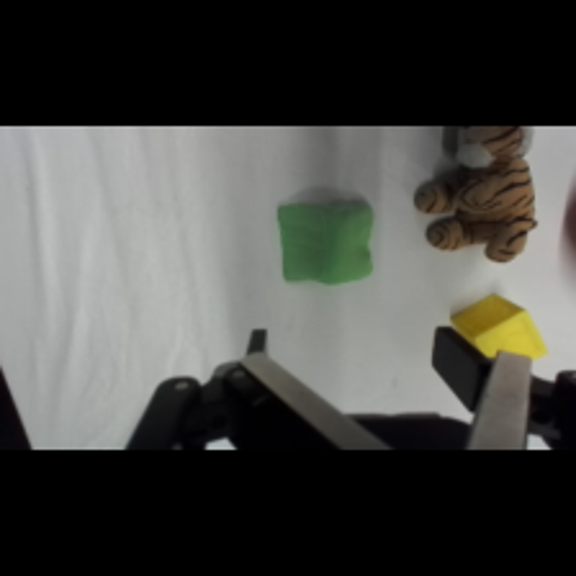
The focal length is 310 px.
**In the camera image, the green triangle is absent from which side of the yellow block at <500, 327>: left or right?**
Right

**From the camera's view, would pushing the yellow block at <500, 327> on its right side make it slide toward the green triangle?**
Yes

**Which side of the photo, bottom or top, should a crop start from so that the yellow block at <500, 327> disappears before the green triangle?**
Bottom

